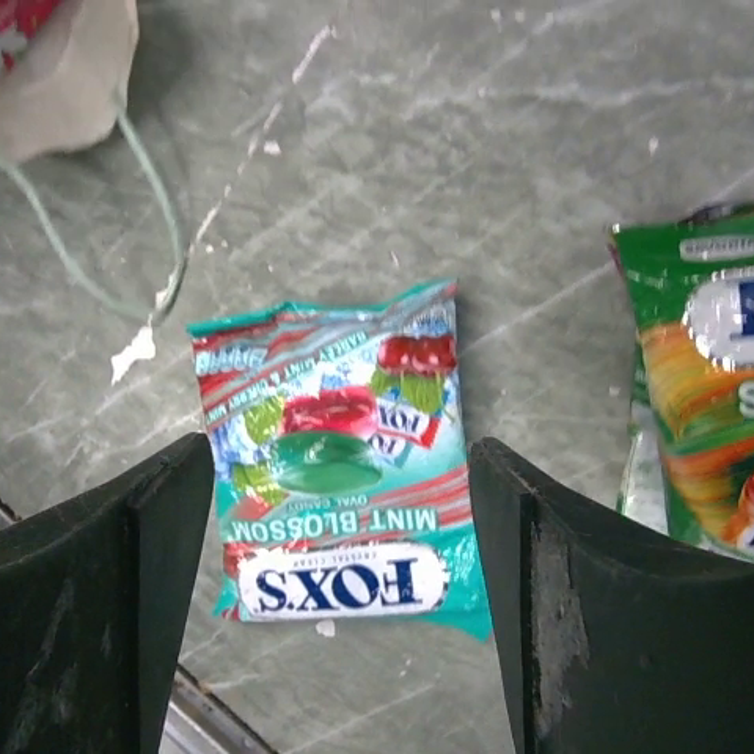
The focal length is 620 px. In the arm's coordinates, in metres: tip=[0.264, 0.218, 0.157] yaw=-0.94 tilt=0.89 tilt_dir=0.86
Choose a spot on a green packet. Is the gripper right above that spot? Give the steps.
Green packet: at (742, 297)
Where the gripper would land: (434, 405)
Gap right in the picture ≈ 0.104 m
Gap up in the picture ≈ 0.039 m
Picture right, in the arm's axes = (cos(yaw), sin(yaw)) = (cos(-0.94), sin(-0.94)) = (0.590, -0.808)
Picture up, in the arm's axes = (-sin(yaw), cos(yaw)) = (0.808, 0.590)
Move = gap right × picture right + gap up × picture up = 0.104 × (0.590, -0.808) + 0.039 × (0.808, 0.590) = (0.093, -0.061) m
Goal = tip + move = (0.264, 0.218) + (0.093, -0.061) = (0.357, 0.157) m
Length of the move = √(0.093² + (-0.061)²) = 0.111 m
Lined up (within 0.02 m)? 0.111 ≥ 0.02, so no
